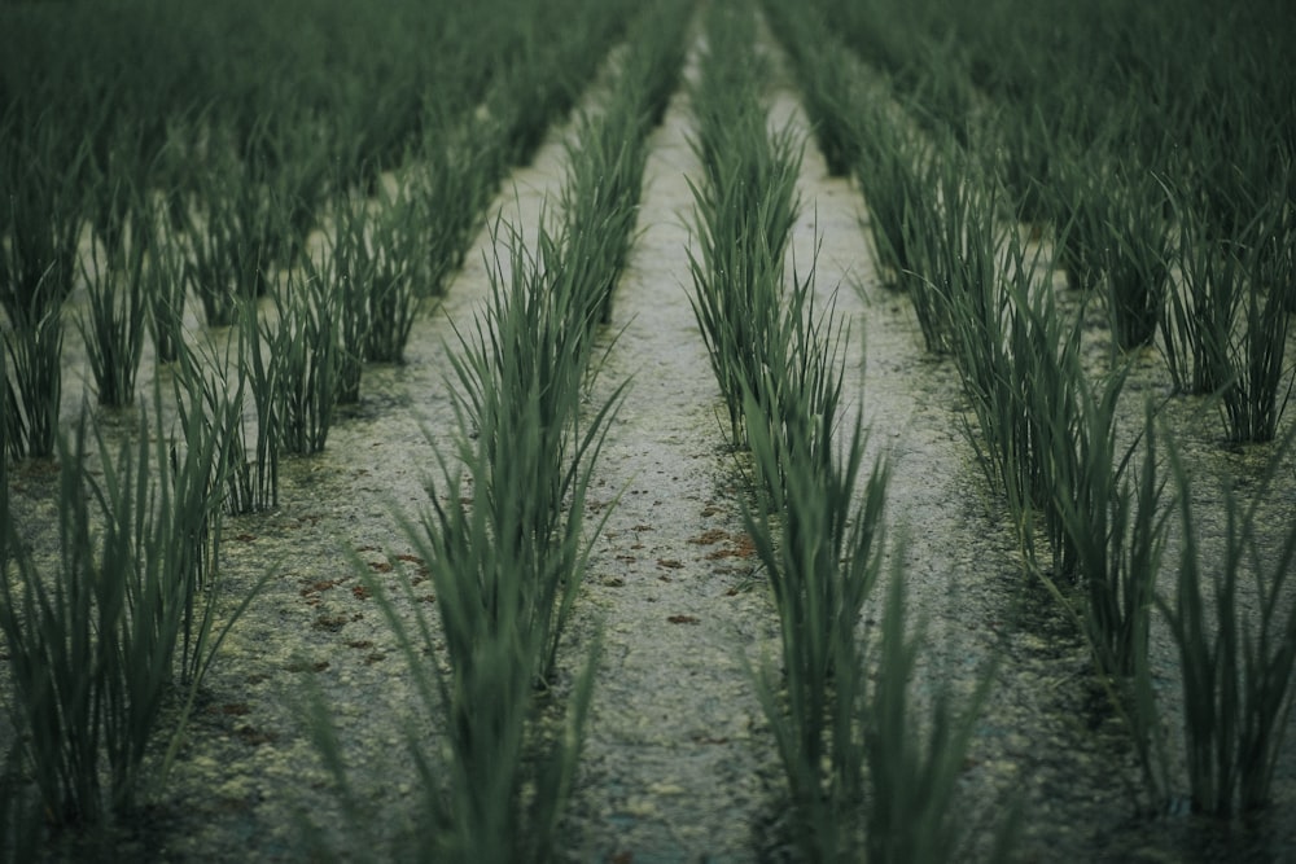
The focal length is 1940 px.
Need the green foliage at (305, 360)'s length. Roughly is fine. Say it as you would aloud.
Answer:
Forty centimetres.
